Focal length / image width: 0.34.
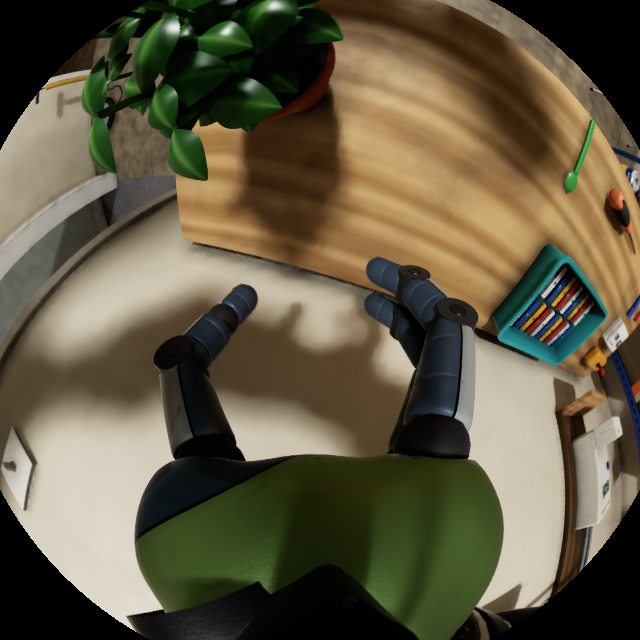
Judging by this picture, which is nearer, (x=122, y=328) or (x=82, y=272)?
(x=122, y=328)

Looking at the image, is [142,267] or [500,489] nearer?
[500,489]

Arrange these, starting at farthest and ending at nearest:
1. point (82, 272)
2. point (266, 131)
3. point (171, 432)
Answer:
point (82, 272) > point (266, 131) > point (171, 432)

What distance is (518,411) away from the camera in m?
0.244

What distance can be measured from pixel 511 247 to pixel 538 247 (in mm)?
54

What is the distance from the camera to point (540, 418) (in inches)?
9.39

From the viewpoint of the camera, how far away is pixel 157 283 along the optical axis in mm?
268

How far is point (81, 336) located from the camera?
0.175 metres

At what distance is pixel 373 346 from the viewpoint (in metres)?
0.277

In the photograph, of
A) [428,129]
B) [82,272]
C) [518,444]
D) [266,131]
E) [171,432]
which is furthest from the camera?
[82,272]

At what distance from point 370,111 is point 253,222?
210 mm

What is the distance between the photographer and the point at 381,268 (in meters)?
0.107

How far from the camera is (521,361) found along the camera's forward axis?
0.330 meters

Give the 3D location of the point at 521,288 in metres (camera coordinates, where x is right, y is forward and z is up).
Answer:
(0.304, 0.228, 0.048)

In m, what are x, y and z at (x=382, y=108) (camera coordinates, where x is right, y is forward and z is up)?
(0.065, 0.144, 0.219)

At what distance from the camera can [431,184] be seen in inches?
7.61

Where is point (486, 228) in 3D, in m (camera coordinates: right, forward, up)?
(0.215, 0.207, 0.118)

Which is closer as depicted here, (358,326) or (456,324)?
(456,324)

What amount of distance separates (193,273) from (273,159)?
206 mm

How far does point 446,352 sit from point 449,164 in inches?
9.51

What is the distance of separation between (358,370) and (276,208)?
230 mm

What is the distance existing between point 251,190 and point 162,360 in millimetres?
253

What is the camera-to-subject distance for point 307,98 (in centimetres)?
9.7
